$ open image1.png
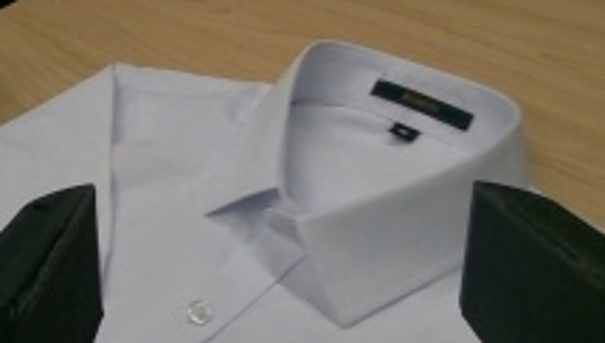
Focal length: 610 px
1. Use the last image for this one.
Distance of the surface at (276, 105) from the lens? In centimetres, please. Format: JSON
{"estimate_cm": 32.2}
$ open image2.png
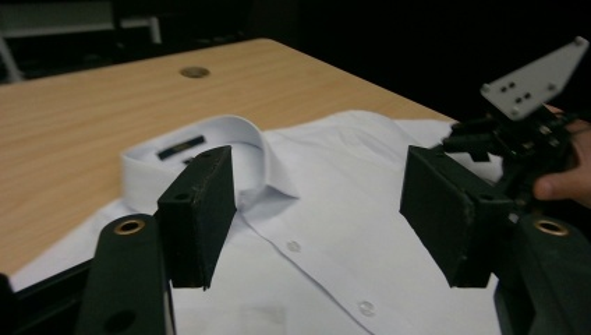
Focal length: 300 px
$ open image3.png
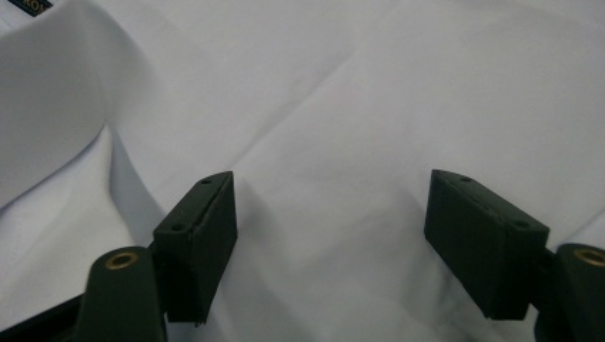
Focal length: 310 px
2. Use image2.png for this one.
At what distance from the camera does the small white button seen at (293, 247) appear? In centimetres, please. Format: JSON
{"estimate_cm": 26.1}
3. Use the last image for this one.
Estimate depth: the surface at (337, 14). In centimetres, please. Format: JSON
{"estimate_cm": 16.9}
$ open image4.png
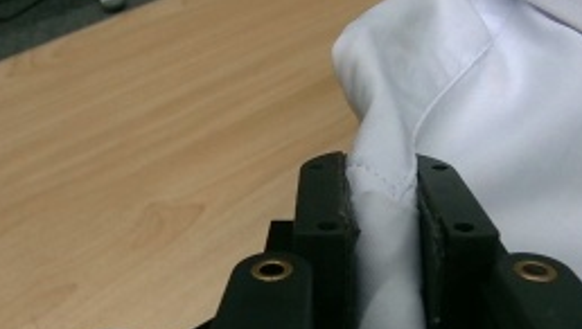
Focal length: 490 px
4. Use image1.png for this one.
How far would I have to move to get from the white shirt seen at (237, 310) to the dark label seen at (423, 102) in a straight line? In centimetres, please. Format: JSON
{"estimate_cm": 15.2}
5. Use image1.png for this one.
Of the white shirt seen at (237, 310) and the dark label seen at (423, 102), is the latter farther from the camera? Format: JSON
{"estimate": true}
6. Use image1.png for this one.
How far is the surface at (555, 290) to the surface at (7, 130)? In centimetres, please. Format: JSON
{"estimate_cm": 36.6}
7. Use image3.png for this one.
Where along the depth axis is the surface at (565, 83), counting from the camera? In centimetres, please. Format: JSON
{"estimate_cm": 14.6}
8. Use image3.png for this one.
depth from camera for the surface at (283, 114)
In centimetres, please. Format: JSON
{"estimate_cm": 15.2}
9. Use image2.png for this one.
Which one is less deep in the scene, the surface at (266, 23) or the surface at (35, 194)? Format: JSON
{"estimate": "surface at (35, 194)"}
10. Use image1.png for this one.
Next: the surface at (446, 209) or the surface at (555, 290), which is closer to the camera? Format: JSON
{"estimate": "surface at (555, 290)"}
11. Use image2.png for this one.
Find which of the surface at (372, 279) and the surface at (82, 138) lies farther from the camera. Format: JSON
{"estimate": "surface at (82, 138)"}
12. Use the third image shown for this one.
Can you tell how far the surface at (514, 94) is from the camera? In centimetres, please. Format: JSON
{"estimate_cm": 14.7}
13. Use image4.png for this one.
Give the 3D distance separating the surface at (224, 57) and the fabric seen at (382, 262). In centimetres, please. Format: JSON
{"estimate_cm": 25.4}
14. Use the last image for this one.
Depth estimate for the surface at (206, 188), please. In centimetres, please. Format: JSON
{"estimate_cm": 25.4}
